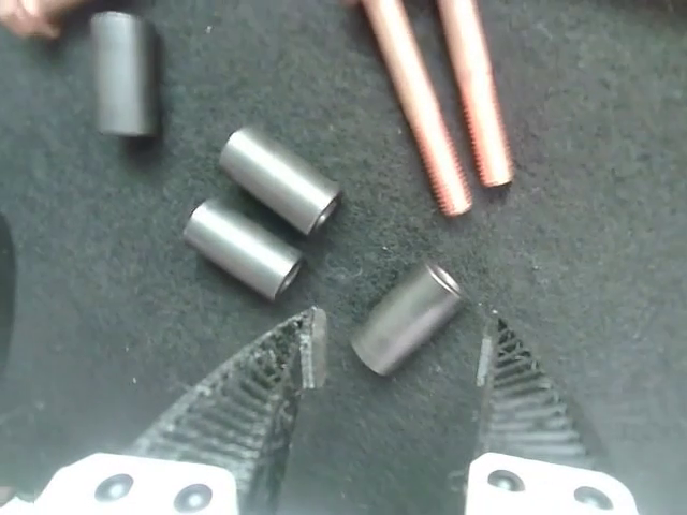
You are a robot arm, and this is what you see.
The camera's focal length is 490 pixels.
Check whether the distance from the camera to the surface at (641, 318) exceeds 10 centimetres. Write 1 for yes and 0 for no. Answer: 1
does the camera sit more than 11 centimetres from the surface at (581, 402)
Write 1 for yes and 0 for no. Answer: 1
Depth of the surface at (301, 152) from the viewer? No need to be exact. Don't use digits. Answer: Sixteen centimetres
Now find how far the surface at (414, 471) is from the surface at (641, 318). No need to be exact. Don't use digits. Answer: Nine centimetres
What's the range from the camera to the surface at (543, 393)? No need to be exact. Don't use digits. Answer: Ten centimetres
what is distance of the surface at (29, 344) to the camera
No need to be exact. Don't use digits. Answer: Twenty centimetres
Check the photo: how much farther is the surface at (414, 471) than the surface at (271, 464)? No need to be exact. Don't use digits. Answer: Eight centimetres
